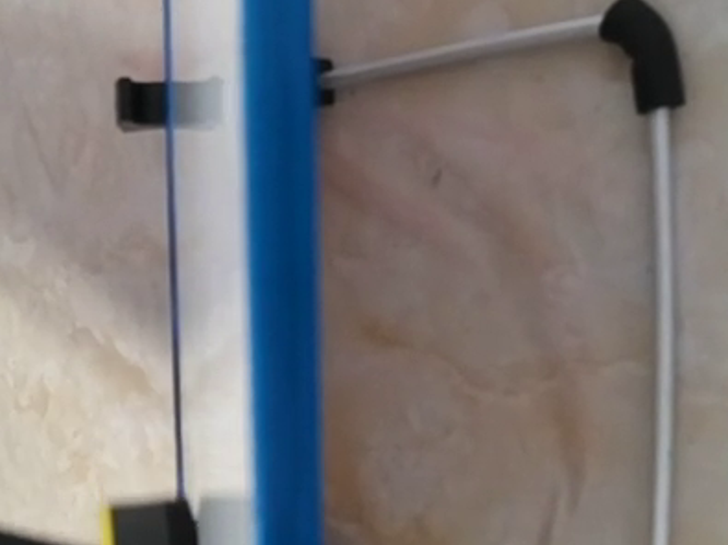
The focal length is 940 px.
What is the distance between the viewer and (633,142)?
0.667 ft

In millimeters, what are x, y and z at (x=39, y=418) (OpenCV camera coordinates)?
(-141, 65, 393)

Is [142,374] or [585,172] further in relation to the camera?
[142,374]

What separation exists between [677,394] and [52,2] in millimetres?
278

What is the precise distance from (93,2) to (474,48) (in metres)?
0.17

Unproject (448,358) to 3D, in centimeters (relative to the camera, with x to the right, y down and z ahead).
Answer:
(2.2, 2.2, 24.3)

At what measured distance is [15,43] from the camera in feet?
1.23

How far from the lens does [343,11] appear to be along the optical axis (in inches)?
9.97

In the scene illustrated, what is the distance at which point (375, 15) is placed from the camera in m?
0.25

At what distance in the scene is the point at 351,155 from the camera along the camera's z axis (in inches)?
10.16

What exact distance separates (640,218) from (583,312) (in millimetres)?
26

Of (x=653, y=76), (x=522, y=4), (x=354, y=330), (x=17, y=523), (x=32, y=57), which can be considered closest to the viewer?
(x=653, y=76)

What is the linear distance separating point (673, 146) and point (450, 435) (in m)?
0.10

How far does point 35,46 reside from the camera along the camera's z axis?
362 mm

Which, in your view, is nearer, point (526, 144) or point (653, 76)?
point (653, 76)

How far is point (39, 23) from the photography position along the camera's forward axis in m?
0.36

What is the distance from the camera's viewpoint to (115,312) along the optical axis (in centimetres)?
34.4

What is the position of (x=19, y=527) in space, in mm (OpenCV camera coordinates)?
(-163, 123, 421)

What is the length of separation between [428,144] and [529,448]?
0.08 metres

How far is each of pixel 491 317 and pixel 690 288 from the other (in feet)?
0.17

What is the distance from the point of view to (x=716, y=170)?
19.1 centimetres

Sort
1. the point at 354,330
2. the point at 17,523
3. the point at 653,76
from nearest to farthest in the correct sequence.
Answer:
the point at 653,76 → the point at 354,330 → the point at 17,523

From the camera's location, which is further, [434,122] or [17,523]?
[17,523]
